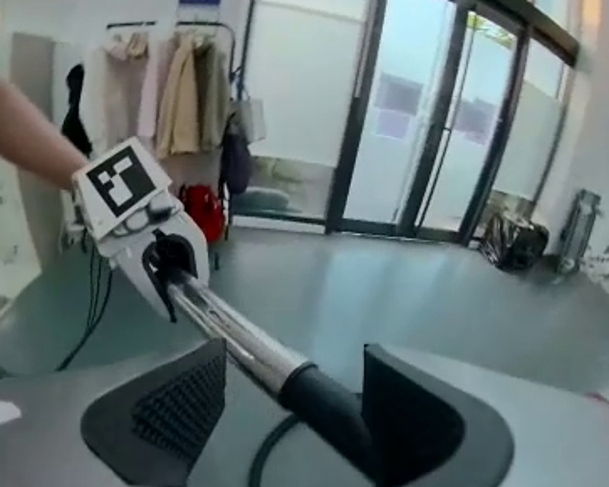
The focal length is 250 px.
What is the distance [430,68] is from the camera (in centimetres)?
174.2

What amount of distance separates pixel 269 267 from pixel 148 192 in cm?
157.1

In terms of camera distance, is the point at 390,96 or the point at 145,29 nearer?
the point at 145,29

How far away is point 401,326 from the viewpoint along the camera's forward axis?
58.20 inches

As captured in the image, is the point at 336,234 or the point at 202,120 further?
the point at 336,234

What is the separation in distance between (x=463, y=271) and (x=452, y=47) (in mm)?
1978

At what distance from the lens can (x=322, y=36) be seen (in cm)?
160.1

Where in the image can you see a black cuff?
(336, 413)

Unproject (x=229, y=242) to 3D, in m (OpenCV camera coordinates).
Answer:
(-0.598, -0.003, 1.978)

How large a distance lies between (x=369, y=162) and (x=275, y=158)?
2.671 feet

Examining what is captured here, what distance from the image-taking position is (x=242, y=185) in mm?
1453

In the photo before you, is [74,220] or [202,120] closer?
[202,120]

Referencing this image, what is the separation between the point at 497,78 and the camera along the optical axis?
5.864 feet

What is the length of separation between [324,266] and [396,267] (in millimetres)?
628

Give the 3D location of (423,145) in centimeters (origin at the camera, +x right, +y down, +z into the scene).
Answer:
(106.9, -85.9, 206.9)

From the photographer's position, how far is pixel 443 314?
1.620 metres

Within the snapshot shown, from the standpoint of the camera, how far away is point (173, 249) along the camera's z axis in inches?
11.27

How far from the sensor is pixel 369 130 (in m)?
1.975
